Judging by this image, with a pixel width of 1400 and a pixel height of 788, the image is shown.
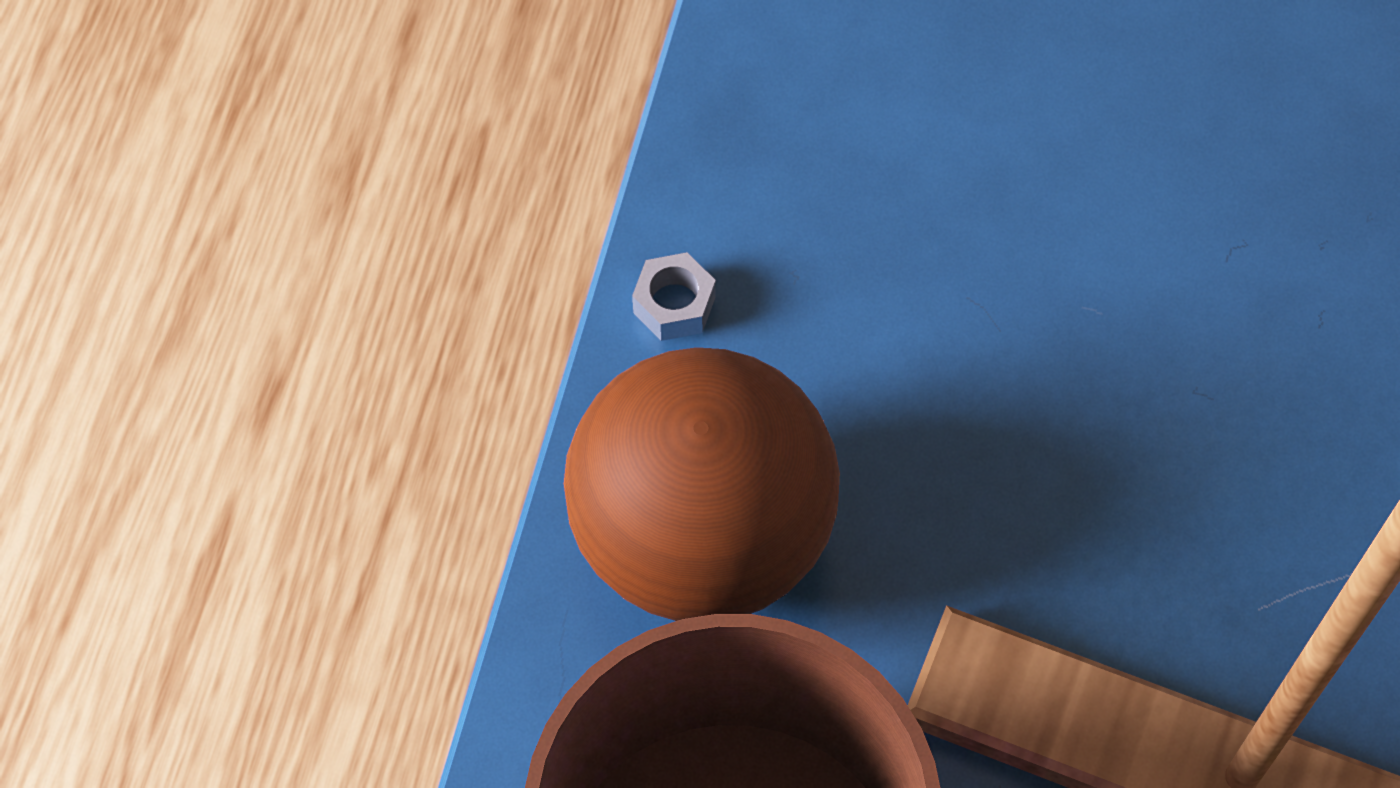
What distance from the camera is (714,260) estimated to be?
2.178 feet

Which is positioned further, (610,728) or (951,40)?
(951,40)

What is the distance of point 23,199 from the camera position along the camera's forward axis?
5.259 ft

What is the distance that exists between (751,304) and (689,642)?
0.450 feet

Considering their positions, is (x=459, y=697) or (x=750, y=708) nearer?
(x=750, y=708)

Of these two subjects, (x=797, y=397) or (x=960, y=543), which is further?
(x=960, y=543)

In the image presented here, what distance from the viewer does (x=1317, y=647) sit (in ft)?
1.642

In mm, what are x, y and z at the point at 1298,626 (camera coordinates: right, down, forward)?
(149, 58, 619)

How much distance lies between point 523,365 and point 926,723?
96.9 cm

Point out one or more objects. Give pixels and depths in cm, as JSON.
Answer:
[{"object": "nut", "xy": [670, 275], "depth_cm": 65.6}]

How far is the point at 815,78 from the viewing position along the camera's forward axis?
688mm

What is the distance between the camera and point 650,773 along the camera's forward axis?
0.600m

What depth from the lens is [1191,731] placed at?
1.952 feet

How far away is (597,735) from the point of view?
567 millimetres

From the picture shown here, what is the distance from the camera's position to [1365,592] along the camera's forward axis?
46.8 centimetres

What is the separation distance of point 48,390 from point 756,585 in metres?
1.053

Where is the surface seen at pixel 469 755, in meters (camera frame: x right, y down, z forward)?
(-0.056, 0.088, 0.606)

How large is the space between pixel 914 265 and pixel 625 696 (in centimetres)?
16.3
